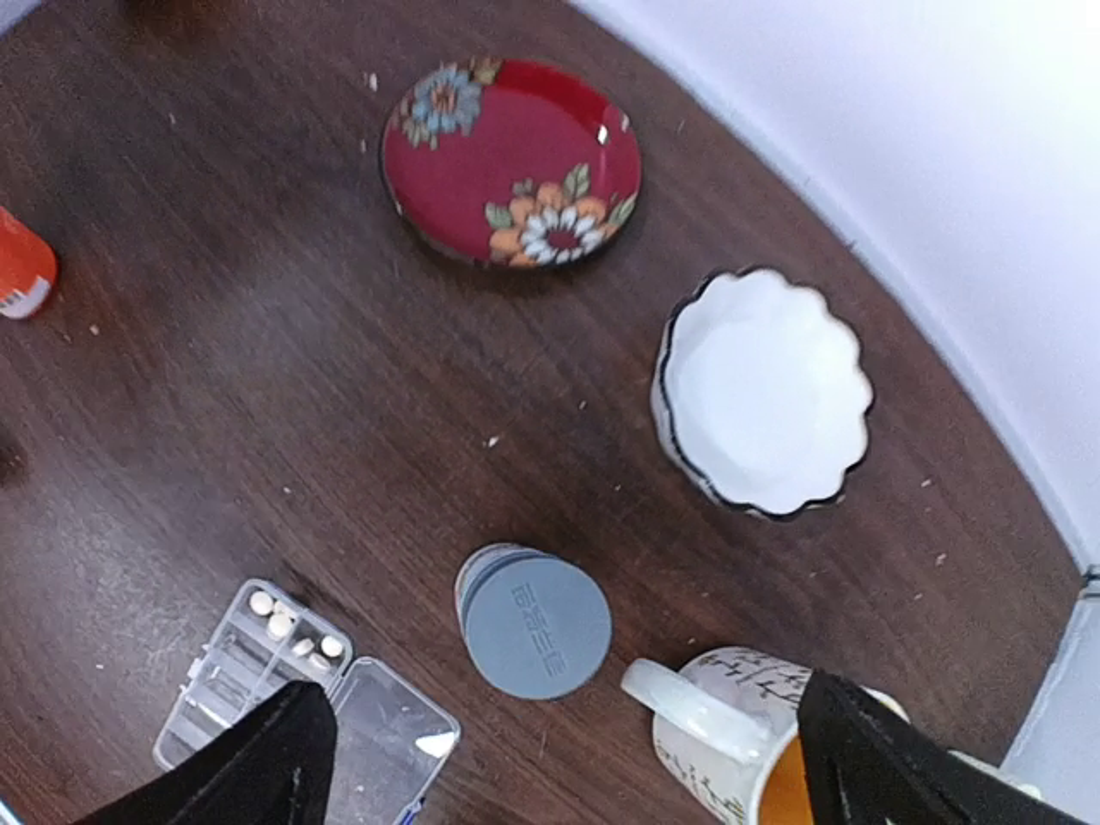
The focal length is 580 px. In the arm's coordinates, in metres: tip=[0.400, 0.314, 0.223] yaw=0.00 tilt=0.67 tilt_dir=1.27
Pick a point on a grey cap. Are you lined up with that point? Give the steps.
Grey cap: at (537, 626)
Going straight down, the gripper lands at: (500, 635)
Error right in the picture ≈ 0.013 m
Error up in the picture ≈ 0.003 m
Picture right, in the arm's axes = (cos(yaw), sin(yaw)) = (cos(0.00), sin(0.00)) = (1.000, 0.000)
Picture up, in the arm's axes = (-sin(yaw), cos(yaw)) = (0.000, 1.000)
Move = error right · picture right + error up · picture up = 0.013 · (1.000, 0.000) + 0.003 · (0.000, 1.000) = (0.013, 0.003) m
New position = tip + move = (0.400, 0.314) + (0.013, 0.003) = (0.413, 0.317) m
Length of the move = √(0.013² + 0.003²) = 0.013 m
Lined up (within 0.02 m)? 0.013 < 0.02, so yes
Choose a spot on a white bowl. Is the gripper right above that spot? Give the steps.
White bowl: at (762, 387)
Going straight down, the gripper lands at: (500, 635)
Error right in the picture ≈ 0.168 m
Error up in the picture ≈ 0.118 m
Picture right, in the arm's axes = (cos(yaw), sin(yaw)) = (cos(0.00), sin(0.00)) = (1.000, 0.000)
Picture up, in the arm's axes = (-sin(yaw), cos(yaw)) = (0.000, 1.000)
Move = error right · picture right + error up · picture up = 0.168 · (1.000, 0.000) + 0.118 · (0.000, 1.000) = (0.168, 0.118) m
New position = tip + move = (0.400, 0.314) + (0.168, 0.118) = (0.568, 0.432) m
Length of the move = √(0.168² + 0.118²) = 0.205 m
Lined up (within 0.02 m)? 0.205 ≥ 0.02, so no
